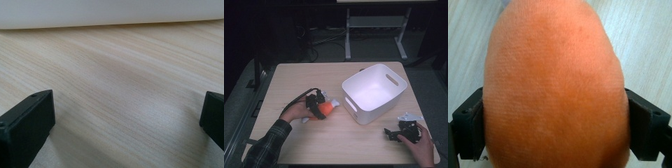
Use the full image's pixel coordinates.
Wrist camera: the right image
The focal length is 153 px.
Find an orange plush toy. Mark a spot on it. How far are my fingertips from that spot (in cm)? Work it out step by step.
Where the fingertips would meet: at (551, 94), depth ≈ 11.4 cm
Orange plush toy: at (554, 87), depth ≈ 5.9 cm
Ahead = object depth − fingertip depth = 5.9 − 11.4 = -5.5 cm
Right of the fingertips ≈ -0.3 cm
Down from the fingertips ≈ -0.6 cm
Straight-line distance = √(ahead² + right² + down²) = √((-5.5)² + (-0.3)² + (-0.6)²) = 5.5 cm
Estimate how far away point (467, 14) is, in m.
0.111
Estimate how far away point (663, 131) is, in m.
0.065
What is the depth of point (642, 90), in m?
0.116
